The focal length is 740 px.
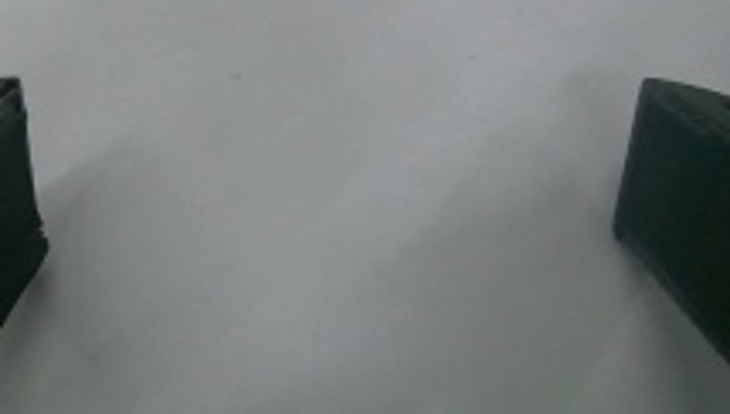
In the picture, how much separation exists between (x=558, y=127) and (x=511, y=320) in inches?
1.22

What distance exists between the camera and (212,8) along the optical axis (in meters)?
0.118

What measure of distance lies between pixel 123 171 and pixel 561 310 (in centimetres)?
6.6

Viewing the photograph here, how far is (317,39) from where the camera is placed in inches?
4.65

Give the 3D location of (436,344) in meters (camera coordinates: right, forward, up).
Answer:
(0.009, 0.105, -0.019)

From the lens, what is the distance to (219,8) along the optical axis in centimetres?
11.8

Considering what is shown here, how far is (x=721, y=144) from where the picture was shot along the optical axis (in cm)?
8.2

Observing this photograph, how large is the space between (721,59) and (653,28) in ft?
0.037

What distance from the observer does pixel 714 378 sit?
4.21 inches

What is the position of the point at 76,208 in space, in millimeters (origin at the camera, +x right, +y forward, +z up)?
(-43, 106, 0)

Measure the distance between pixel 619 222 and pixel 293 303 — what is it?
0.048 m

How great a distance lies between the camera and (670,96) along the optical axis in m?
0.091

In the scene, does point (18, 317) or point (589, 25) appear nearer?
point (18, 317)

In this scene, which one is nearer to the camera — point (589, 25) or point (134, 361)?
point (134, 361)

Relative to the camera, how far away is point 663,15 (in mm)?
124

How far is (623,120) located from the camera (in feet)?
0.386

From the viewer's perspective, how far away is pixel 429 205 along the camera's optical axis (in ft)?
0.364

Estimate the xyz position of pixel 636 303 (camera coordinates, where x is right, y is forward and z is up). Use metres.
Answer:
(0.037, 0.109, -0.013)

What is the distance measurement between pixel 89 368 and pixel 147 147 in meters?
0.033

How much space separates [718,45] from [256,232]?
0.262ft
